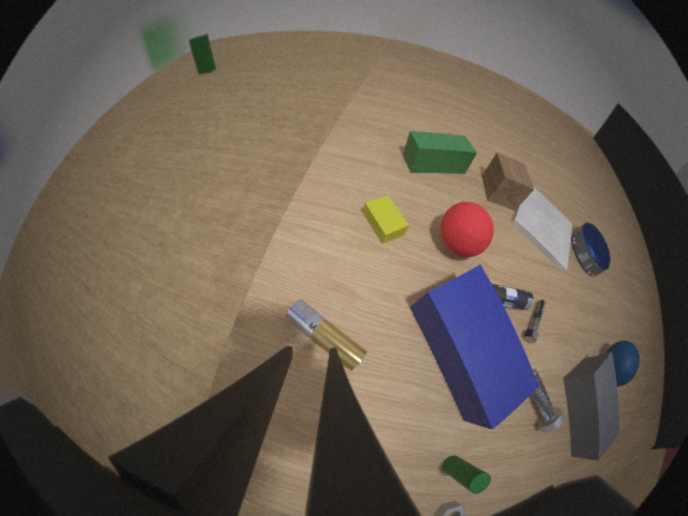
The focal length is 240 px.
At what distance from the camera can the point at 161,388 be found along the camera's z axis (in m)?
0.70

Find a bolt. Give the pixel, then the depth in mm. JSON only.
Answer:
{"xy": [546, 409], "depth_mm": 147}

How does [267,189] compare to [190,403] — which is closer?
[190,403]

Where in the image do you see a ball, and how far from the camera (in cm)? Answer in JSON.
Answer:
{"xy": [467, 229], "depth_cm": 19.6}

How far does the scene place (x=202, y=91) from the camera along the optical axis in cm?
172.7

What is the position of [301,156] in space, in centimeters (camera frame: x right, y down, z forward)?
(-24.0, -57.5, 126.3)

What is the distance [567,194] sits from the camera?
1.031 feet

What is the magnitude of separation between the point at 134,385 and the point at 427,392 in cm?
122.2

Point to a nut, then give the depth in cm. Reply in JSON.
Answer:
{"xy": [448, 506], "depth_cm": 11.8}

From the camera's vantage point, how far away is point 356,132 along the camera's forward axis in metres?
0.32

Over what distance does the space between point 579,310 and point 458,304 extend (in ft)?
0.82

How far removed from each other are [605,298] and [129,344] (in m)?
1.58

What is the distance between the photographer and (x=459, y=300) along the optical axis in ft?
0.55

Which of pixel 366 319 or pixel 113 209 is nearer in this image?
pixel 366 319

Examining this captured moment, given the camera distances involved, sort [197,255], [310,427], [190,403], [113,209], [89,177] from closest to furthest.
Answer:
[310,427] → [190,403] → [197,255] → [113,209] → [89,177]

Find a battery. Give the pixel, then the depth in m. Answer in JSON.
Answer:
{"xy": [326, 333], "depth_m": 0.180}

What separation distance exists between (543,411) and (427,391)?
0.460 ft

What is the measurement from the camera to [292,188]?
1154 mm

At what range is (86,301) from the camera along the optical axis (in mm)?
802

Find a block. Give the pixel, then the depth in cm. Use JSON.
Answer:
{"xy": [475, 347], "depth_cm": 15.3}

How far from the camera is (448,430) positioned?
0.16 meters

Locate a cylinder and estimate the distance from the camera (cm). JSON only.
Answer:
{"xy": [467, 474], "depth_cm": 11.2}

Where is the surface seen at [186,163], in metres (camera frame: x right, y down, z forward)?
(-1.018, -0.608, 1.237)
